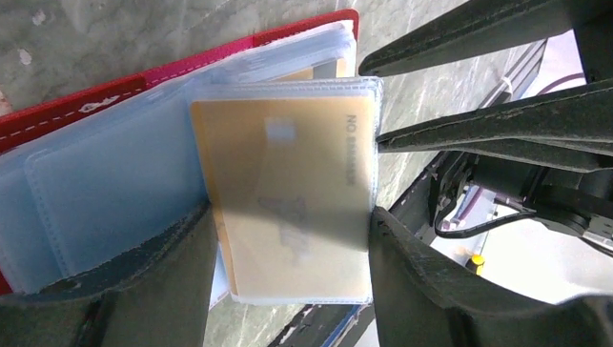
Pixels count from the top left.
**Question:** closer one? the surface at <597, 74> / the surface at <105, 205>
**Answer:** the surface at <105, 205>

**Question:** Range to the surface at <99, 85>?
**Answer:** About 106mm from the camera.

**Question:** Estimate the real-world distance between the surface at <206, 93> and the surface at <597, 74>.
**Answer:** Best guess: 127mm.

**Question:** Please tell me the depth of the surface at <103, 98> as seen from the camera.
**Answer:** The surface at <103, 98> sits about 108mm away.

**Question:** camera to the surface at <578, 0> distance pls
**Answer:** I'd estimate 99mm.

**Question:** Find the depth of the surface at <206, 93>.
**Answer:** Depth: 117mm.

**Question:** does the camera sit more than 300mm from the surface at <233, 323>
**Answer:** No

